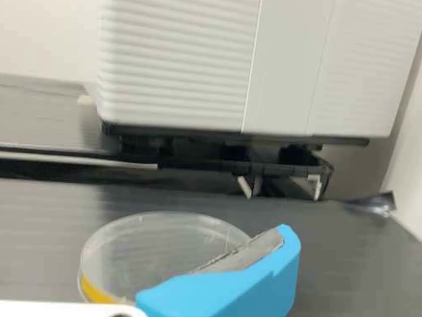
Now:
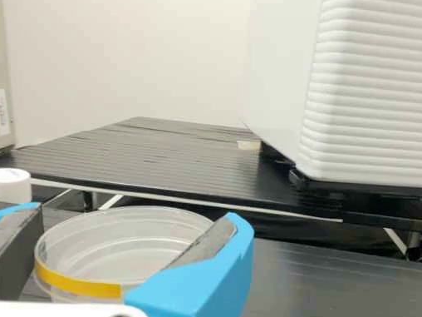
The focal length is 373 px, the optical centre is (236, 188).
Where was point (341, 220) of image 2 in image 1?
[157, 165]
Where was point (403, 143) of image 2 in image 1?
[190, 86]
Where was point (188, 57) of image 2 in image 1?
[24, 2]
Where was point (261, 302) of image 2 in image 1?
[3, 238]
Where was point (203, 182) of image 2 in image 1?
[11, 134]
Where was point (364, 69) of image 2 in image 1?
[139, 10]
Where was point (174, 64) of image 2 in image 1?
[9, 10]
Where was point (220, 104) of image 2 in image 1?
[69, 56]
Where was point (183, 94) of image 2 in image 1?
[23, 44]
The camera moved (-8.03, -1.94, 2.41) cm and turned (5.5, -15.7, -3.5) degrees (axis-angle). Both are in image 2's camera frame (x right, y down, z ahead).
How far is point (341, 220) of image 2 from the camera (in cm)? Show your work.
Match in image 1: (157, 165)
Lens distortion: small
Without the rotation = (157, 165) rotated by (-5.5, 15.7, 3.5) degrees = (261, 200)
Parallax in x = 261 - 341 = -80 px
Pixels from centre = 261 - 236 = 25 px
Depth = (focal length × move right - pixels from centre × move ahead) / parallax = (373 × (-8.03) - 25 × 2.41) / (-80) = (-2995.19 - 60.25) / (-80) = -3055.44 / (-80) = 38.2 cm
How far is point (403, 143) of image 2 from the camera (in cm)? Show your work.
Match in image 1: (190, 86)
Lens distortion: small
Without the rotation = (190, 86) rotated by (-5.5, 15.7, 3.5) degrees = (298, 124)
Parallax in x = 298 - 403 = -105 px
Pixels from centre = 298 - 236 = 62 px
Depth = (focal length × move right - pixels from centre × move ahead) / parallax = (373 × (-8.03) - 62 × 2.41) / (-105) = (-2995.19 - 149.42) / (-105) = -3144.61 / (-105) = 29.9 cm
